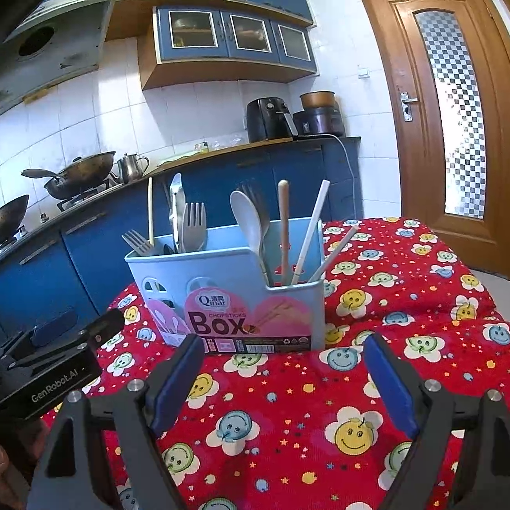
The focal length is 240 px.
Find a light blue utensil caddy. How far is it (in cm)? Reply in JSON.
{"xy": [228, 266], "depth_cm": 18.0}
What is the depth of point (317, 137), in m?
1.23
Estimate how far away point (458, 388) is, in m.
0.13
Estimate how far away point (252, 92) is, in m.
1.28
